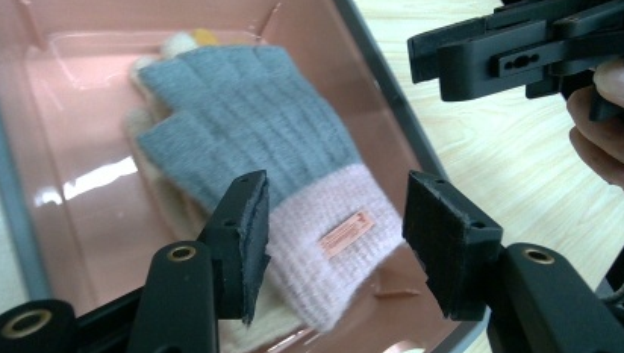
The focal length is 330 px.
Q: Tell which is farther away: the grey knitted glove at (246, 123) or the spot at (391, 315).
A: spot at (391, 315)
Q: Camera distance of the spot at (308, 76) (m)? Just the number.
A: 0.263
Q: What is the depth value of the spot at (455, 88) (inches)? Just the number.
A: 5.4
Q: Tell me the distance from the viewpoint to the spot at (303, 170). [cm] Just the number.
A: 16.5
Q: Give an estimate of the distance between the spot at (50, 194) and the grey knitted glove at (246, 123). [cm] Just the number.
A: 11.3
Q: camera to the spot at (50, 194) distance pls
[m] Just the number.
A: 0.173
